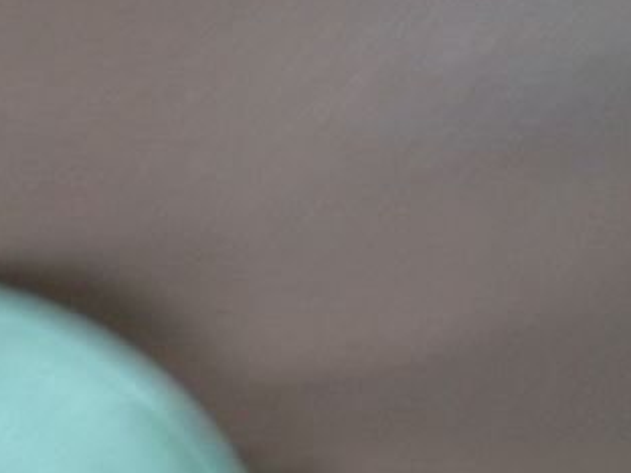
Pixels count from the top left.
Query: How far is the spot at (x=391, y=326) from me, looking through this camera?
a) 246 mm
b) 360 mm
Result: a
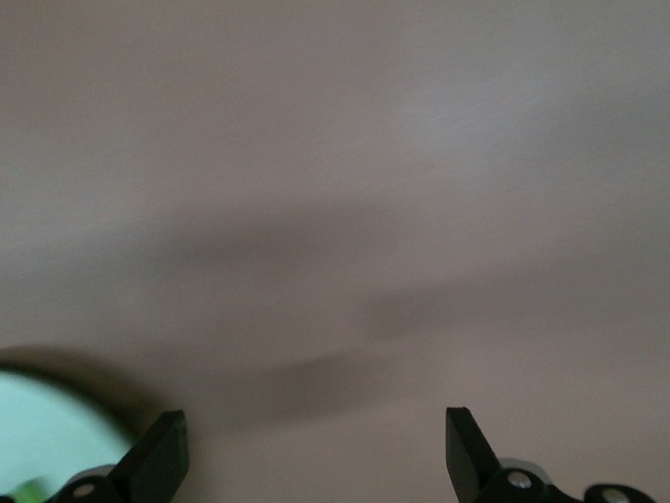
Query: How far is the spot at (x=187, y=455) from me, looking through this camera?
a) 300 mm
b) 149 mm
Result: b
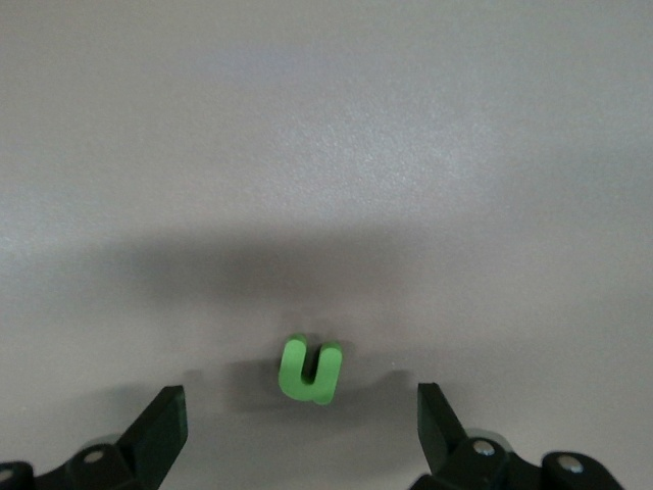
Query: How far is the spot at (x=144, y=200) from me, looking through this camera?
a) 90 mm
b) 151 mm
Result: b
